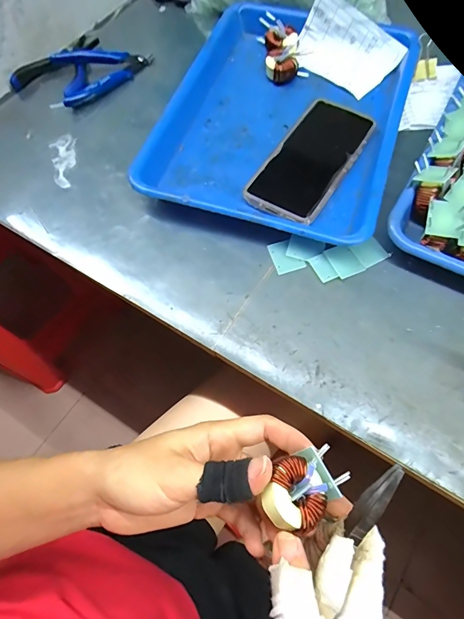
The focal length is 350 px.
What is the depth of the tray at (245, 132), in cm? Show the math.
Endpoints: (130, 165), (376, 226)
True size ≈ 28.7 cm
Apparent size = √((376 - 130)² + (226 - 165)²) = 253 px
Depth = focal length · true size / apparent size = 350 · 28.7 / 253 = 39.7 cm
